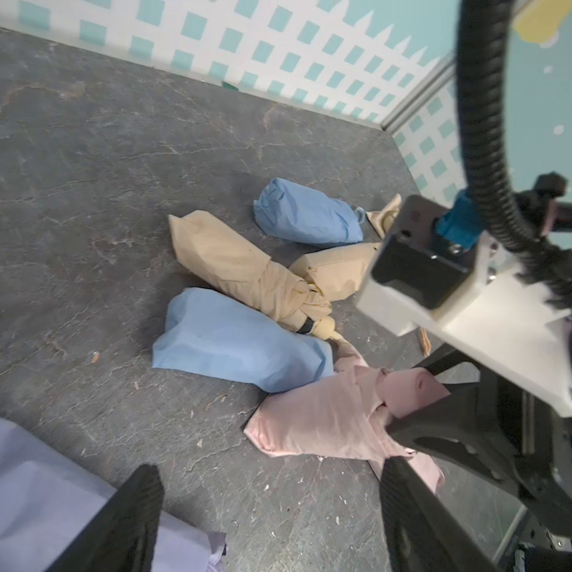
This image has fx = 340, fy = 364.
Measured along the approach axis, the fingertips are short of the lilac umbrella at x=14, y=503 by 4.8 cm.
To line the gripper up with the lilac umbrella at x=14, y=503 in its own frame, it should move 13.1 cm to the left and 8.2 cm down.
